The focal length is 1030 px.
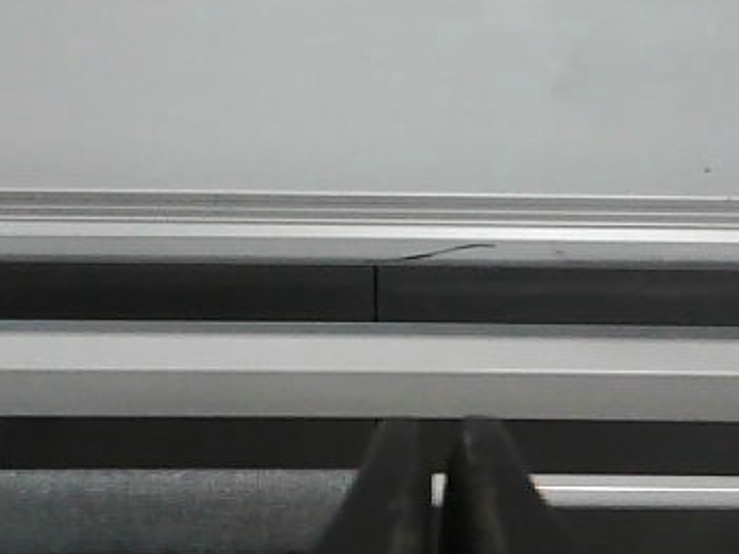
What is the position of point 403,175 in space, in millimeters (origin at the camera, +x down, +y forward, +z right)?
(-25, 259, 8)

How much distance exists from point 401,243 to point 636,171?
0.063m

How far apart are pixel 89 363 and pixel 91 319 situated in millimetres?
12

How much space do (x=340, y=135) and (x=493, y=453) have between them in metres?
0.159

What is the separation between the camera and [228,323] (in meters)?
0.295

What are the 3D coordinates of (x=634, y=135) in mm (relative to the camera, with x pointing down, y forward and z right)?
(-34, 248, 65)

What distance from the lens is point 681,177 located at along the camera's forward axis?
256 millimetres

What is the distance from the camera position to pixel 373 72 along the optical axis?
0.239 meters

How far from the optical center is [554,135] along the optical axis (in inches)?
9.80

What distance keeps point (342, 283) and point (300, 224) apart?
0.077 ft

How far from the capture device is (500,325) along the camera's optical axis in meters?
0.297

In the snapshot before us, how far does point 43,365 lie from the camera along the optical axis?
29.4 centimetres

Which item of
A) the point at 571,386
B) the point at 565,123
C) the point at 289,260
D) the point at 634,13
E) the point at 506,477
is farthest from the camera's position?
the point at 571,386

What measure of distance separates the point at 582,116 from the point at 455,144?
31 millimetres

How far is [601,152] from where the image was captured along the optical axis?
0.251 metres

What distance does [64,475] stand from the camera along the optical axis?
1.102ft

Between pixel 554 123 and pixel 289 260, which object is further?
pixel 289 260

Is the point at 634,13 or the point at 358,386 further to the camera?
the point at 358,386

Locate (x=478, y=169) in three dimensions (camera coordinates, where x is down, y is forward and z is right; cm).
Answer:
(-2.7, 25.6, 2.7)

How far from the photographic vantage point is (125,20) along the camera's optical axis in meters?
0.233

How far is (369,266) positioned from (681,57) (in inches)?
3.82

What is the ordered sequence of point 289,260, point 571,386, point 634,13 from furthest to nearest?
point 571,386 > point 289,260 > point 634,13

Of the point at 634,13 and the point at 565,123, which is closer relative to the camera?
the point at 634,13
